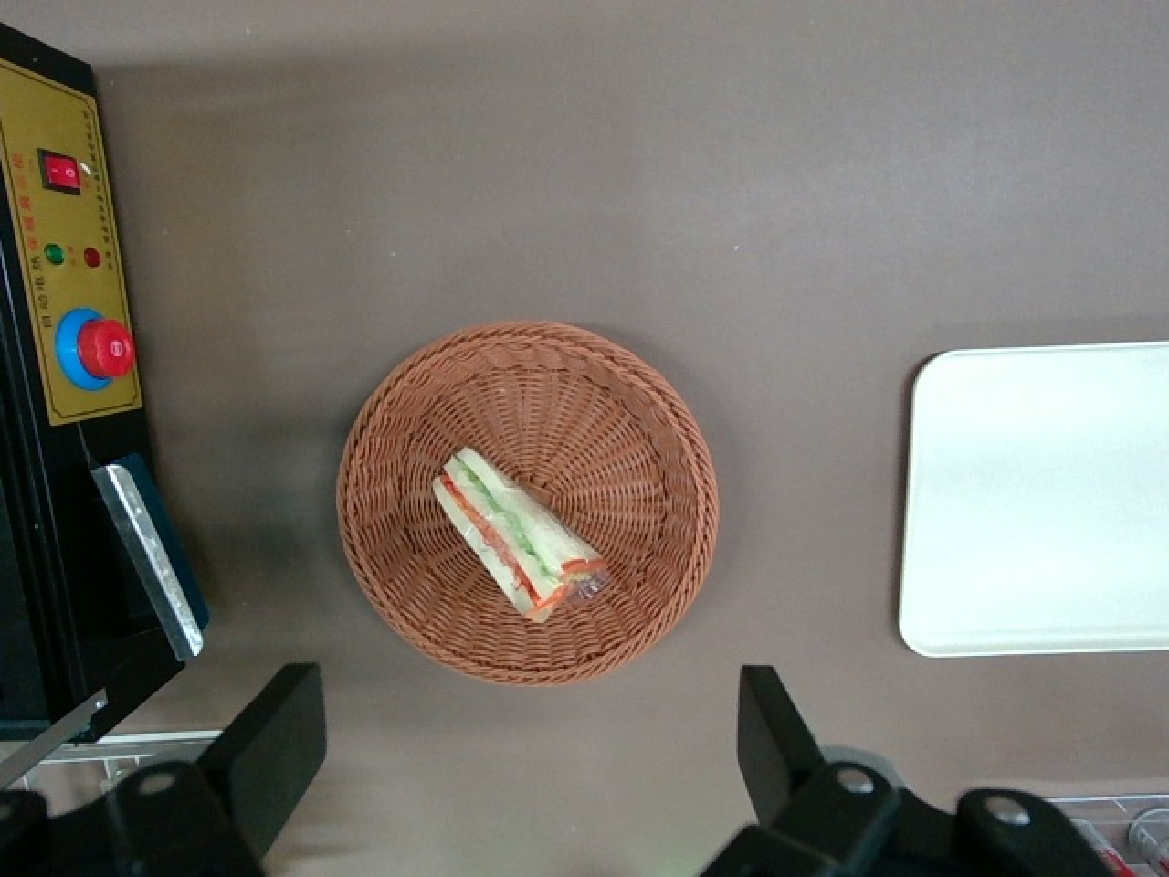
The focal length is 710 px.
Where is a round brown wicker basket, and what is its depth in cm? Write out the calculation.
Location: (410, 549)
Opposite edges: (337, 504), (718, 504)
Size in pixels = 718 - 337 = 381 px
Real size: about 29.3 cm
Distance from the camera = focal length * real size / size in pixels = 710 * 29.3 / 381 = 54.6 cm
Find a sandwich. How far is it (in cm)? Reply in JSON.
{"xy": [519, 534], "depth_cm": 50.7}
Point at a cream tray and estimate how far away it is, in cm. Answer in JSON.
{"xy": [1040, 494], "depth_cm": 58.2}
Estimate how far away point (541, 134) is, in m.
0.531
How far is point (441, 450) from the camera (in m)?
0.576
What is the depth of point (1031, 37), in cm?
50.6
